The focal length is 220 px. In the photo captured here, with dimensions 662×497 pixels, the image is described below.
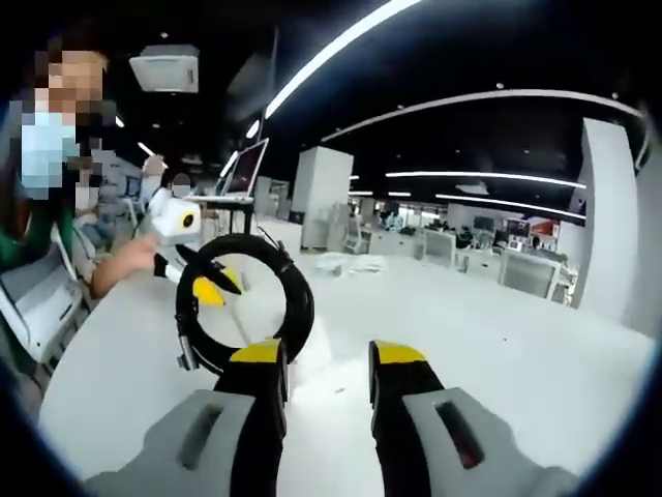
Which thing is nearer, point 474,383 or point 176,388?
point 176,388

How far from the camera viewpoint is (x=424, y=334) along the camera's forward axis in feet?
0.977

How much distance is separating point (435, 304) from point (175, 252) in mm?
505

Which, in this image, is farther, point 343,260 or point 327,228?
point 327,228

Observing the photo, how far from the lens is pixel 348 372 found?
0.212 metres

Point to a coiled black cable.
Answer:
(244, 302)

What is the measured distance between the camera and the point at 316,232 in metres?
4.800

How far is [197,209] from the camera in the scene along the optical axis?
28.2 cm

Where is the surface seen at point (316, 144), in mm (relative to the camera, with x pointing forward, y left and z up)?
(4968, 322, 2561)

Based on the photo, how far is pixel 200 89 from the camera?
226.7 centimetres

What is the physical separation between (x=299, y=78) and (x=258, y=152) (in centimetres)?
229.1

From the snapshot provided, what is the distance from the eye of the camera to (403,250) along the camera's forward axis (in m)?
2.691

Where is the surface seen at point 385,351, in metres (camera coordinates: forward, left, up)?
(0.097, -0.028, -0.051)

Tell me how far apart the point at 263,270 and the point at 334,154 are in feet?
16.211

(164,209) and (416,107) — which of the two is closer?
(164,209)

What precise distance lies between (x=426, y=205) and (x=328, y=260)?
5256mm

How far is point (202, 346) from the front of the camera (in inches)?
4.69

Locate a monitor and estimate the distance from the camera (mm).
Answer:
(240, 168), 909 mm

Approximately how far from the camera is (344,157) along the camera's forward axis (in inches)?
197.13
